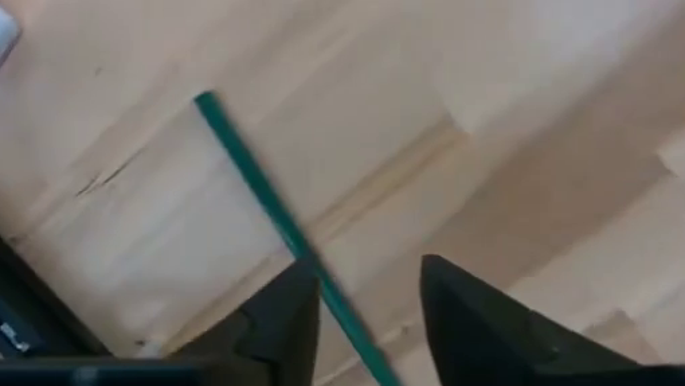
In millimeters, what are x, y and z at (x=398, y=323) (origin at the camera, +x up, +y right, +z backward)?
(-50, 21, -167)

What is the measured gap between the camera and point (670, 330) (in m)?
0.159

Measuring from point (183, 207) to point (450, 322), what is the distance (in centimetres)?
11.6

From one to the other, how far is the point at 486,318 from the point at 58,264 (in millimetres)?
172

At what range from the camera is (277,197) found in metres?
0.160

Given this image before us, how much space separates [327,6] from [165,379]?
0.137 meters

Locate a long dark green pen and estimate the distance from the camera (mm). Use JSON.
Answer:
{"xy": [273, 210], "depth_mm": 161}

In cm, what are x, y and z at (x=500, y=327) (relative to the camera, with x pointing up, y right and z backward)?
(-2.1, 2.5, -6.8)

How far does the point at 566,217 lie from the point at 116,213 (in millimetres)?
167

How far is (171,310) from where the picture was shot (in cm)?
17.3

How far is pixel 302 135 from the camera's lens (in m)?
0.155

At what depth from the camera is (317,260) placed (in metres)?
0.164

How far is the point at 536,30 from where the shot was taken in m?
0.143

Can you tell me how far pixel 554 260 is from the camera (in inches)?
6.20

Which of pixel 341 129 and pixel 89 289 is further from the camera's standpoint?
pixel 89 289

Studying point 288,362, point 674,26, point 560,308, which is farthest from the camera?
point 560,308

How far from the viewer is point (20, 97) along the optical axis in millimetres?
161

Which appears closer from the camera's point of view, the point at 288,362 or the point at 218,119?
the point at 288,362
